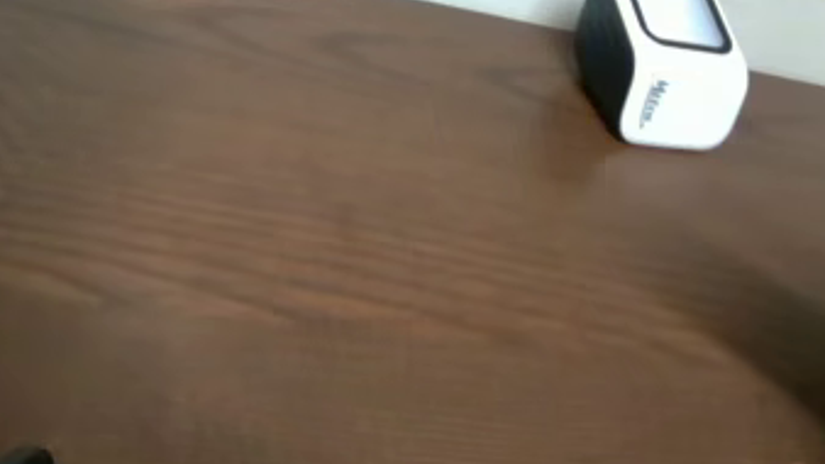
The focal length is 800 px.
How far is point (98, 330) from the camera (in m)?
0.291
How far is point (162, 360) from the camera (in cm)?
28.9
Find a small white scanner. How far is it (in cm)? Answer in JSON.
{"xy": [660, 62], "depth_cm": 48.3}
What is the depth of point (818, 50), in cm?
66.7
